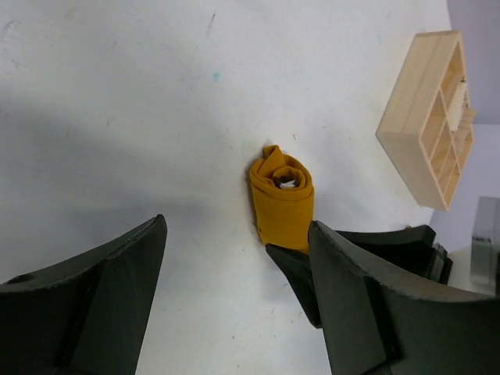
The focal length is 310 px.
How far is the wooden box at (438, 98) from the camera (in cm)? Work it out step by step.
Real span ≈ 23.2 cm
Edge pixels: (407, 185), (461, 38)
Apparent span = sqrt((461 - 407)^2 + (185 - 38)^2) = 157 px
Distance = focal length * real span / apparent span = 310 * 23.2 / 157 = 45.8 cm
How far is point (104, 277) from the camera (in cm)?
8.7
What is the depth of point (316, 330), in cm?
42.7
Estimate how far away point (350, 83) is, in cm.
33.2
